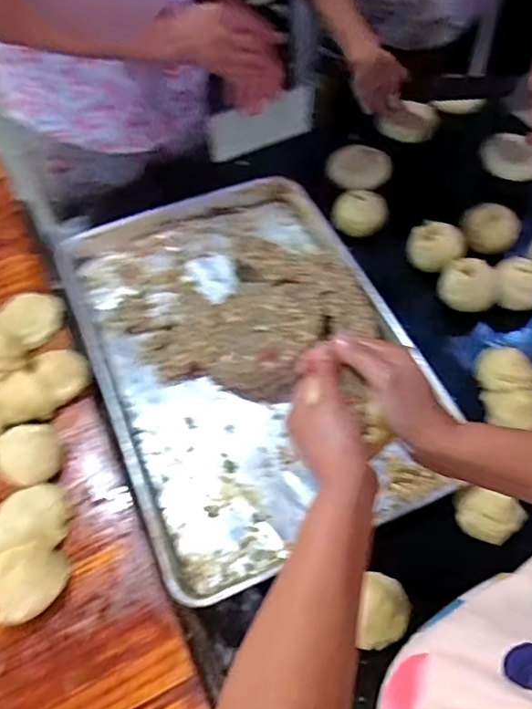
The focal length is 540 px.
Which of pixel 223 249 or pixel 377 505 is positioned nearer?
pixel 377 505

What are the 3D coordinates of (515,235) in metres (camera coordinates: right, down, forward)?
(0.406, -0.192, 0.881)

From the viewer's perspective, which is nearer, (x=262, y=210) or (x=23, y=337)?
(x=23, y=337)

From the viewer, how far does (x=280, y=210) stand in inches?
37.72

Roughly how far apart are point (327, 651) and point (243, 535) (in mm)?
338

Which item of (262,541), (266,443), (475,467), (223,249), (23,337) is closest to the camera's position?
(475,467)

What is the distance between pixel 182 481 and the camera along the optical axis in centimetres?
68.3

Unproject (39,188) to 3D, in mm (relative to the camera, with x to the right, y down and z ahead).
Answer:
(-431, -314, 1072)

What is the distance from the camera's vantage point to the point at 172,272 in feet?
2.907

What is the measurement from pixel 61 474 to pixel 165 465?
130 millimetres

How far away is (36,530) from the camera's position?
2.021ft

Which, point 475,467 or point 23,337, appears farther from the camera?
point 23,337

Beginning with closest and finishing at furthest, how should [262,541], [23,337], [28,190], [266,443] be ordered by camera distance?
[262,541] → [266,443] → [23,337] → [28,190]

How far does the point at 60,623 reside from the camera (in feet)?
1.927

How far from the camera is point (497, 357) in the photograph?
754 millimetres

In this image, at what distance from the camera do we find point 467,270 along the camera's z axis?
2.587 ft

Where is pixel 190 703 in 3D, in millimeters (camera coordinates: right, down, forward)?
(-77, 356, 532)

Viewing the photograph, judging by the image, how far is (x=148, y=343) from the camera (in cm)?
80.8

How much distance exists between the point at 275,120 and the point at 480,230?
0.785 meters

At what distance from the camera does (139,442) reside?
2.339 ft

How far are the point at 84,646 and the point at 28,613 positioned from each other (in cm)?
7.1

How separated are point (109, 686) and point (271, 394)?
1.292 feet

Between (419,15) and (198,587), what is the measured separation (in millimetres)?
1056
